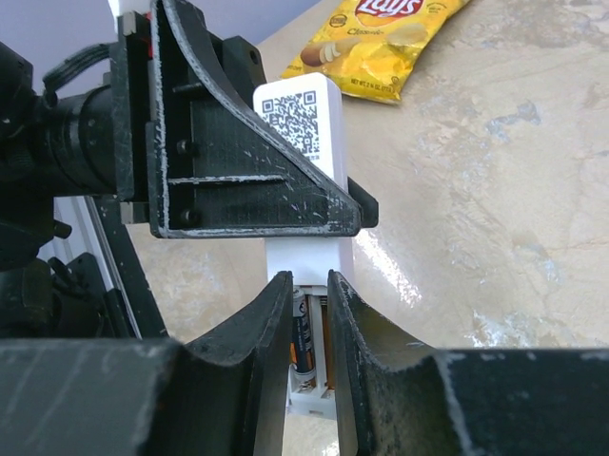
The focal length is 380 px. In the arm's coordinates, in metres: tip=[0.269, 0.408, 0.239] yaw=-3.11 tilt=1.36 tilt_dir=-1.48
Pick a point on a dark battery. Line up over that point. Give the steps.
Dark battery: pixel (301, 347)
Spot straight below the gripper: (314, 285)
Gap right in the picture ≈ -0.010 m
Gap up in the picture ≈ -0.022 m
Picture right, in the arm's axes = (cos(yaw), sin(yaw)) = (cos(-3.11), sin(-3.11)) = (-1.000, -0.032)
Picture up, in the arm's axes = (-sin(yaw), cos(yaw)) = (0.032, -1.000)
Move = gap right × picture right + gap up × picture up = -0.010 × (-1.000, -0.032) + (-0.022) × (0.032, -1.000) = (0.009, 0.022) m
Target = tip + move = (0.269, 0.408) + (0.009, 0.022) = (0.278, 0.430) m
Distance to move = √(0.009² + 0.022²) = 0.024 m
Lined up before moving (within 0.02 m)? 0.024 ≥ 0.02, so no
